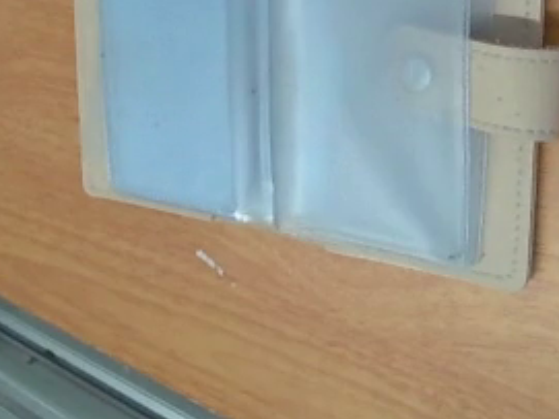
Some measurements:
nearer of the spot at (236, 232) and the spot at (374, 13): The spot at (374, 13).
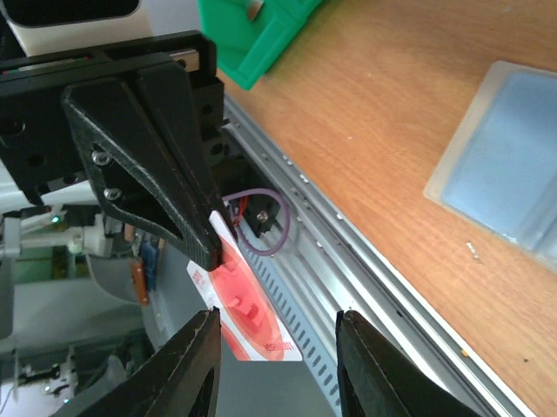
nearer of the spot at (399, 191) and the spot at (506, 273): The spot at (506, 273).
